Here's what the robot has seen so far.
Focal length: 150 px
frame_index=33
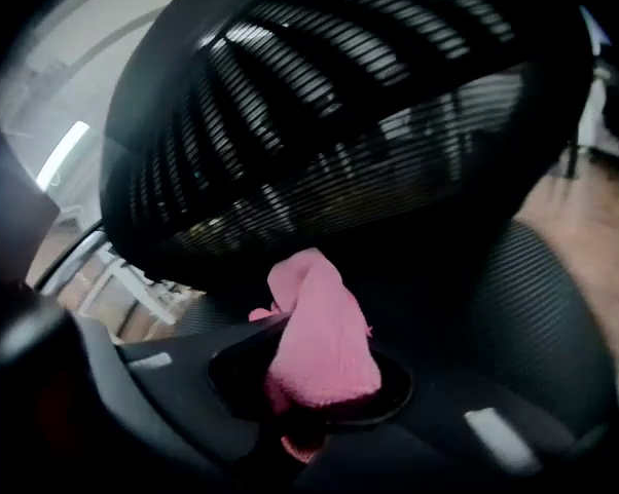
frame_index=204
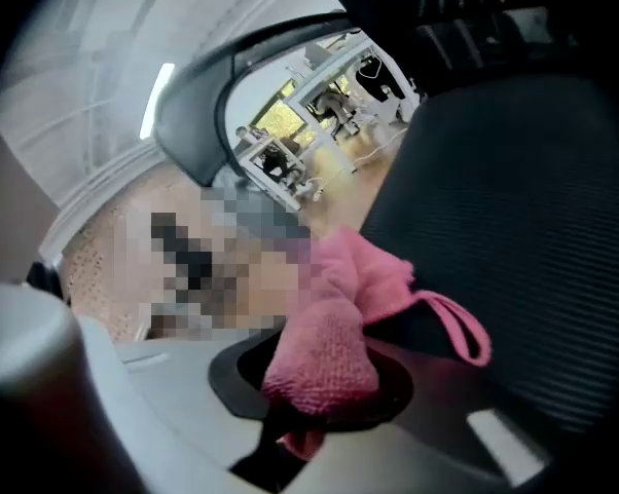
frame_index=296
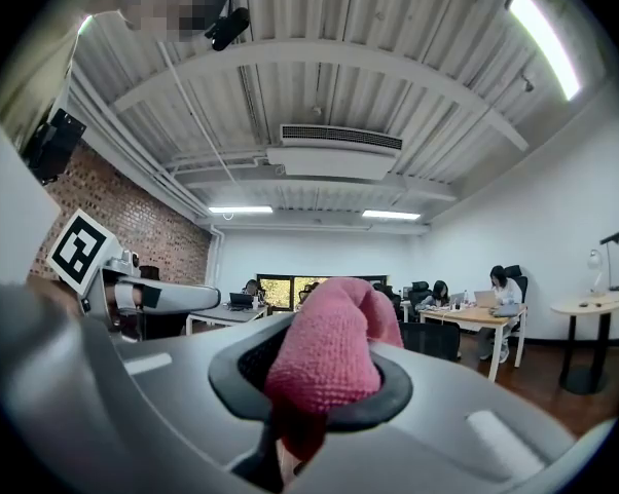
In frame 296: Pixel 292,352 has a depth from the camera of 0.069 meters.
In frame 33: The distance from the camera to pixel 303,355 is 0.067 meters.
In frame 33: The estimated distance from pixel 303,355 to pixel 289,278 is 0.057 meters.
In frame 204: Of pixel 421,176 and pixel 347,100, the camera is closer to pixel 421,176.
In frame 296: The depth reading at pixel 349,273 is 3.522 meters.
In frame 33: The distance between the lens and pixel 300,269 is 0.115 meters.
